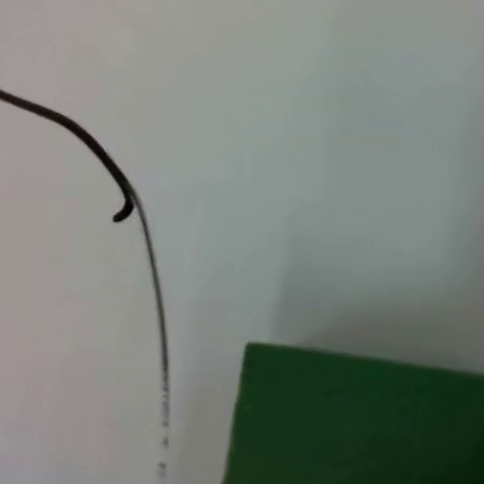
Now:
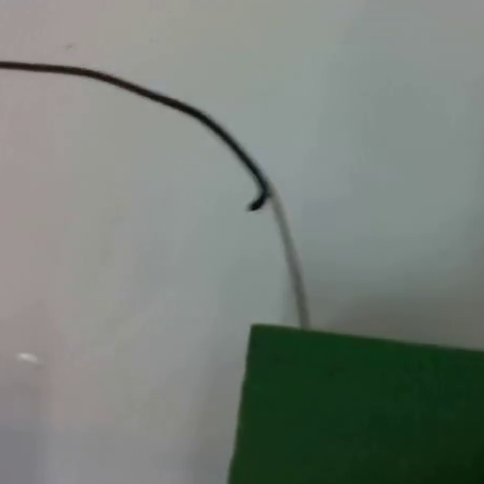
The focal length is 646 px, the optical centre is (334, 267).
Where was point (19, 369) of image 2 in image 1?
out of view
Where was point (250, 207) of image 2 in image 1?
[114, 218]
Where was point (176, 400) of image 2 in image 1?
[37, 416]
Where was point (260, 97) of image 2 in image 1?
[128, 105]
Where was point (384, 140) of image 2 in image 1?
[253, 150]
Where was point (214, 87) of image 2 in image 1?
[82, 95]
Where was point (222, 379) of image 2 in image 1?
[85, 394]
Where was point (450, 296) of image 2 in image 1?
[316, 305]
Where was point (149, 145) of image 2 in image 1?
[14, 154]
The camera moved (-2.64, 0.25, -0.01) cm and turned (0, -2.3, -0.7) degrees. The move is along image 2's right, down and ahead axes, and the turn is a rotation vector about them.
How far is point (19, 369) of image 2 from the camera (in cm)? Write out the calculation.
In image 1: out of view, so can't triangulate
Estimated depth ≈ 16.5 cm
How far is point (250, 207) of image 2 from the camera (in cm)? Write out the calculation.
In image 1: (114, 218)
Lens distortion: small
Corrected for the turn = (114, 218) rotated by (0, 2.3, 0.7) degrees = (143, 216)
Disparity in x = 143 − 250 = -107 px
Pixels from centre = 143 − 334 = -191 px
Depth = (focal length × move right − pixels from centre × move ahead) / disparity = (646 × (-2.64) − (-191) × (-0.01)) / (-107) = (-1705.44 − 1.91) / (-107) = -1707.35 / (-107) = 16.0 cm
